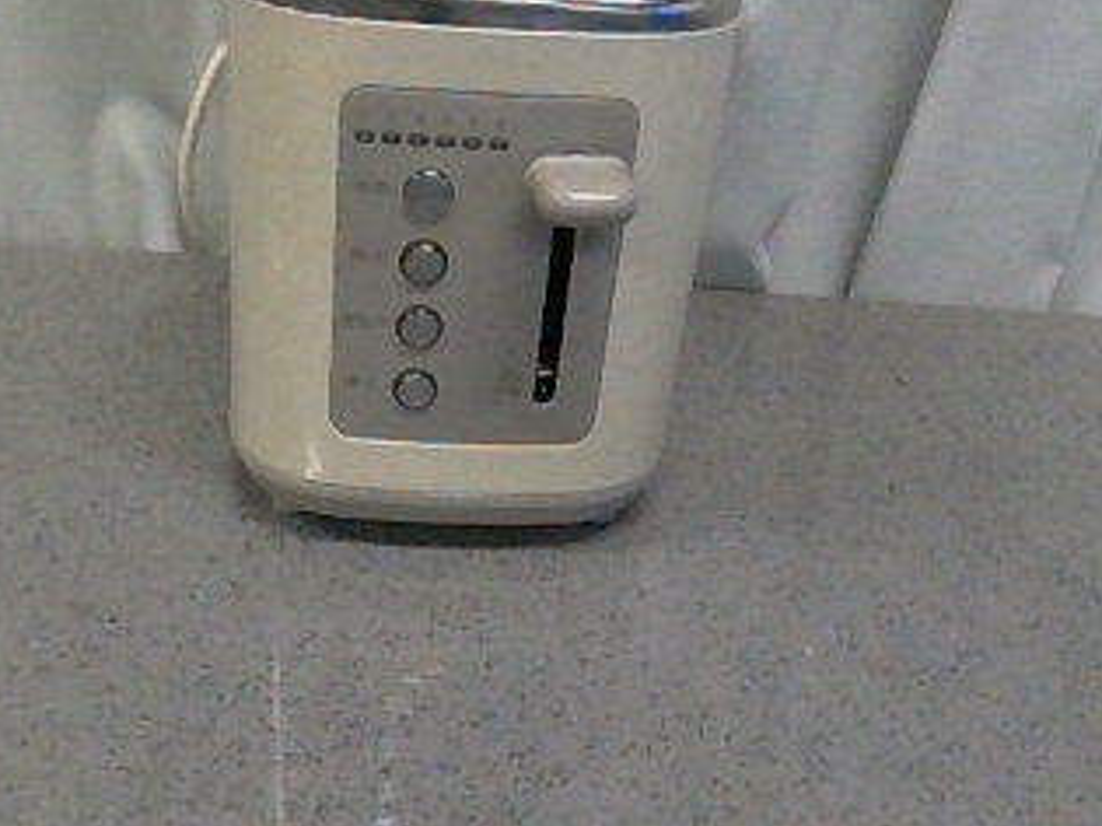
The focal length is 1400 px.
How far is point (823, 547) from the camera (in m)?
0.505
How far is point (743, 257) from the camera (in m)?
0.688
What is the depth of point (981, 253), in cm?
68.4
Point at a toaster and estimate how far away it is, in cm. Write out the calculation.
Location: (484, 50)
Edge pixels: (231, 181), (702, 205)
Size in pixels = √((702 - 231)² + (205 - 181)²) = 472 px
Real size ≈ 14.3 cm
Depth = focal length × real size / size in pixels = 1400 × 14.3 / 472 = 42.4 cm
